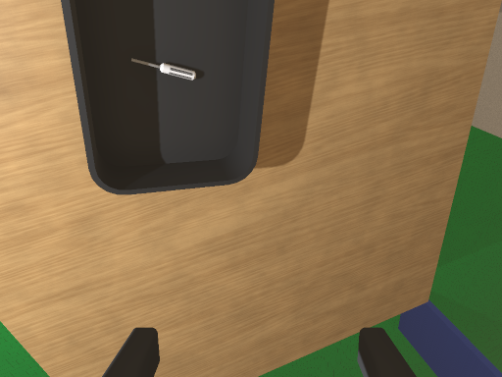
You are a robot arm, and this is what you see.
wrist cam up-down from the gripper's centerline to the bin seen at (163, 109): 7 centimeters up
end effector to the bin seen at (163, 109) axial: 33 centimeters
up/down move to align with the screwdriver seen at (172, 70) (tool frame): 12 centimeters up
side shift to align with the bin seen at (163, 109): 11 centimeters to the left
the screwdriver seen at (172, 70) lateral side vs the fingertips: left
